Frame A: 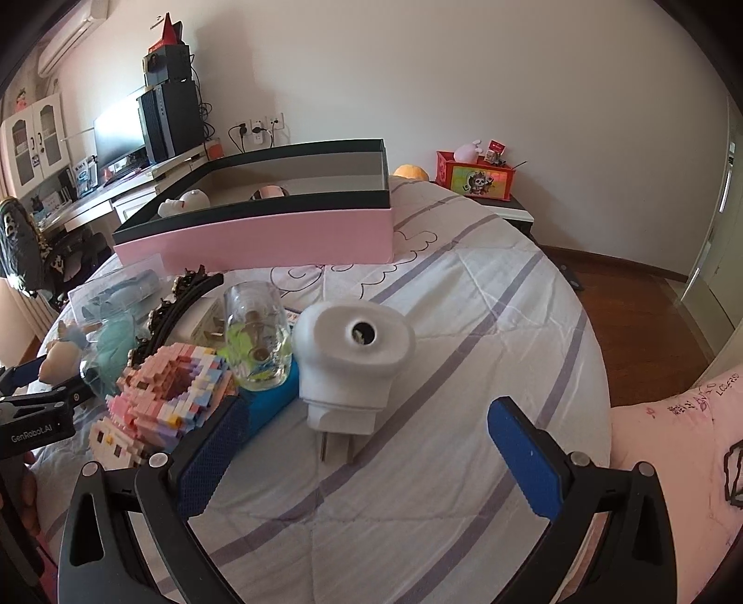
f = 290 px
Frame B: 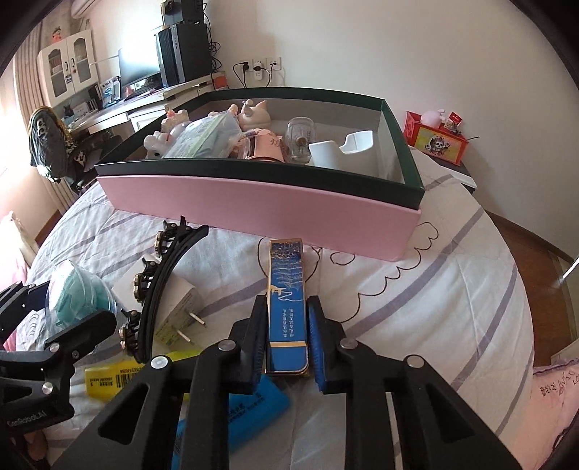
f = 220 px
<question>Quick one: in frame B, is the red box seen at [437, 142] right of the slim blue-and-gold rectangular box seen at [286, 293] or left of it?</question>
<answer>right</answer>
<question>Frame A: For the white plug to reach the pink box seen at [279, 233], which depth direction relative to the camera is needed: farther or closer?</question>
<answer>farther</answer>
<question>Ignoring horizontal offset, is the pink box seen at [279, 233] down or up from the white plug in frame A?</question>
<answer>up</answer>
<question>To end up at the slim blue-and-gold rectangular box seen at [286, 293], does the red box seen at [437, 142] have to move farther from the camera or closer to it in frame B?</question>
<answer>closer</answer>
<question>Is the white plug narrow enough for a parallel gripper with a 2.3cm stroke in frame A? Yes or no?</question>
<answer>no</answer>
